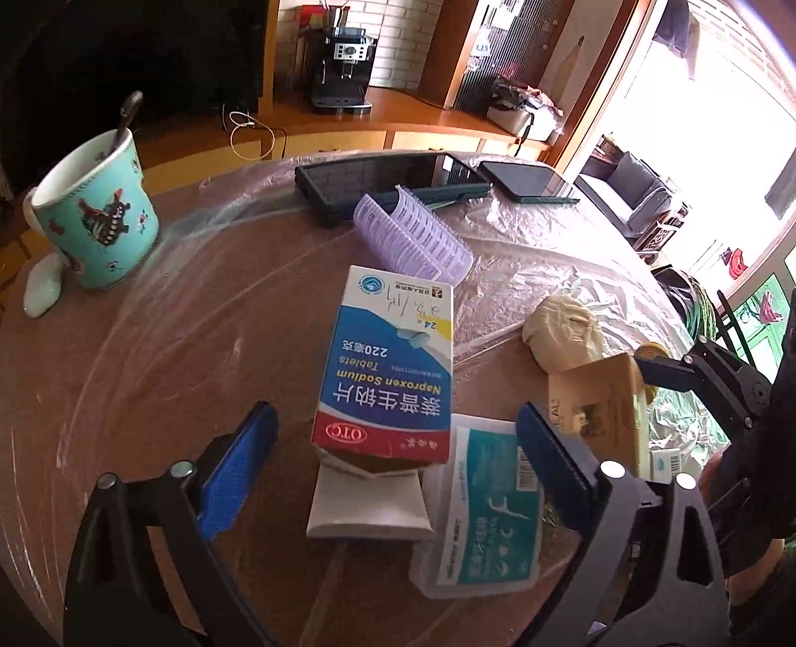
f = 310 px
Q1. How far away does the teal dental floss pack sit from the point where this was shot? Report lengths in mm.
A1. 103 mm

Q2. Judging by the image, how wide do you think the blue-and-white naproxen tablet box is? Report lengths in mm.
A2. 44 mm

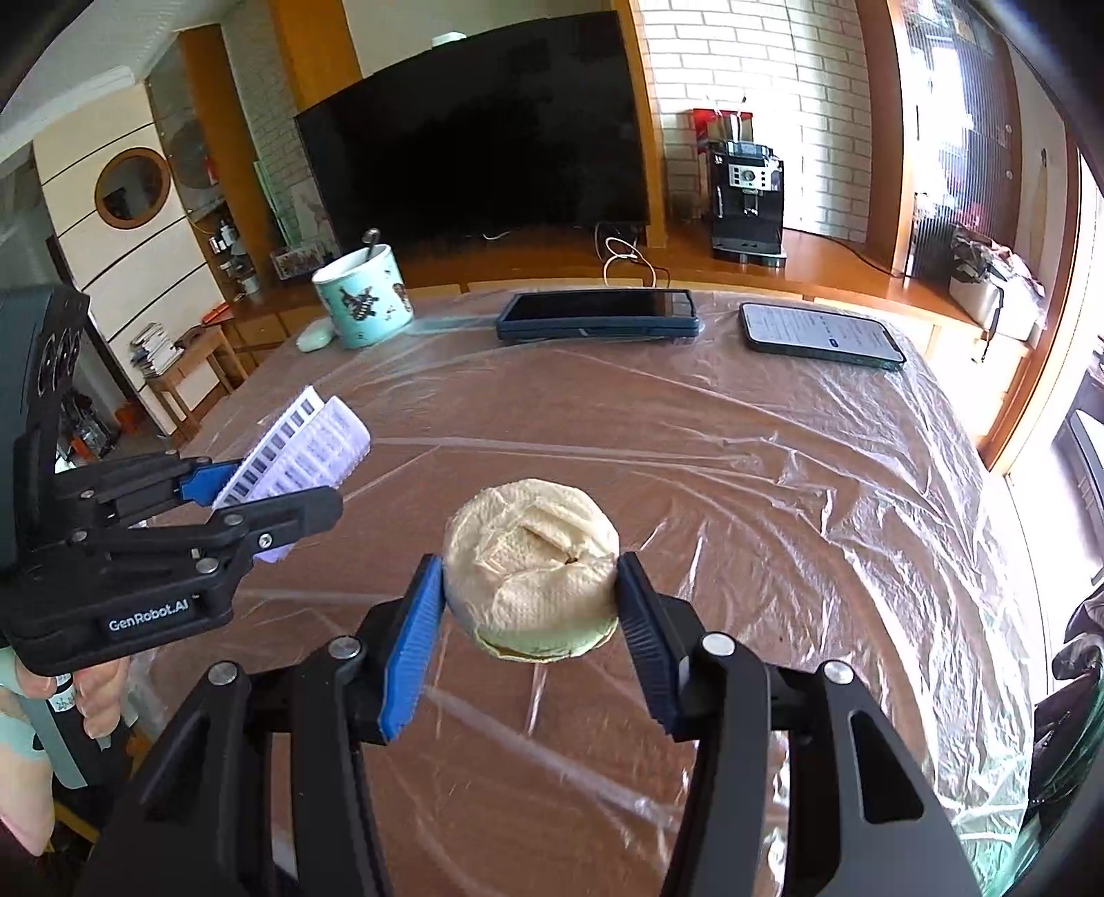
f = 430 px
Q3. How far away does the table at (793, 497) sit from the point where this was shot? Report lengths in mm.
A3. 187 mm

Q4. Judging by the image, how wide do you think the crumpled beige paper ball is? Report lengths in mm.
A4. 48 mm

